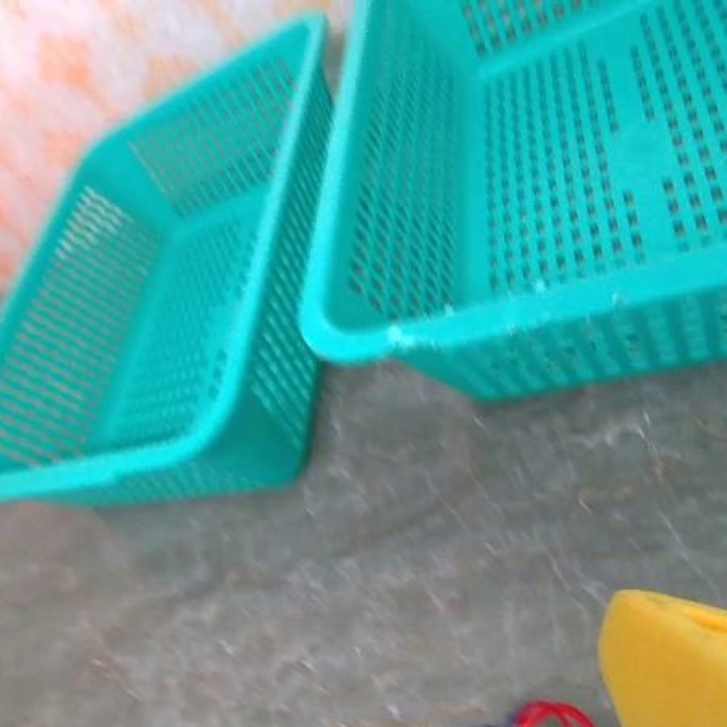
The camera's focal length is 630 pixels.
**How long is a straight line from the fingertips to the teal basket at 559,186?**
Roughly 34.1 centimeters.

